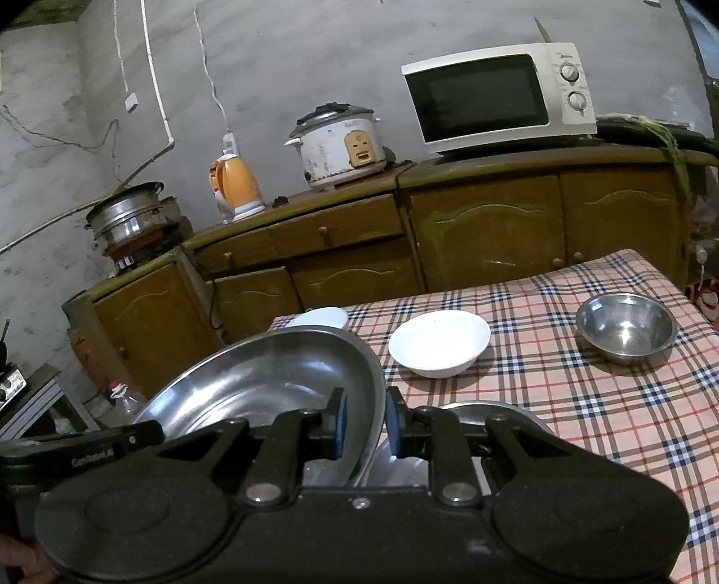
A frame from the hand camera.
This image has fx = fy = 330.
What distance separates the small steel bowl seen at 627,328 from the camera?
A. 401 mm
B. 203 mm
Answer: A
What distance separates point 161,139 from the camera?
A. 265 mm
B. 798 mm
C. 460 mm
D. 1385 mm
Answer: D
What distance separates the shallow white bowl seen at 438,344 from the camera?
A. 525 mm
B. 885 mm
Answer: A
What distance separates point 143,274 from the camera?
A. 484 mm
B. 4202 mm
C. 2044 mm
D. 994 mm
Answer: D
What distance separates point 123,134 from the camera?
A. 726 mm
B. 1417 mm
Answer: B
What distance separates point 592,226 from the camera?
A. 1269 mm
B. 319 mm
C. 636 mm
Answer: C
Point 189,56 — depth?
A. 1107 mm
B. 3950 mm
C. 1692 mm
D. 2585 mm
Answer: A
